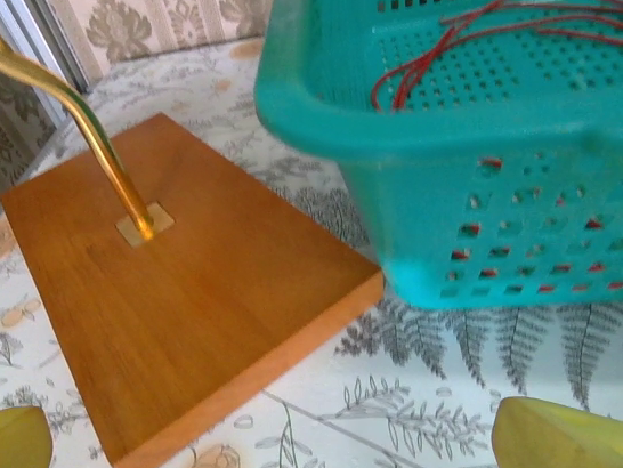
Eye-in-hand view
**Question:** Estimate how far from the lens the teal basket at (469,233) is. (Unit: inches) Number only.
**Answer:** 5.0

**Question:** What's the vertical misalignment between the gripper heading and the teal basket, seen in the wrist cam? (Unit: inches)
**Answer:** up 0.9

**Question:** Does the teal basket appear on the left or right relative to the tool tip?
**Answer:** right

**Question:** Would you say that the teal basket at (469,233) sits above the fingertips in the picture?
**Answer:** yes

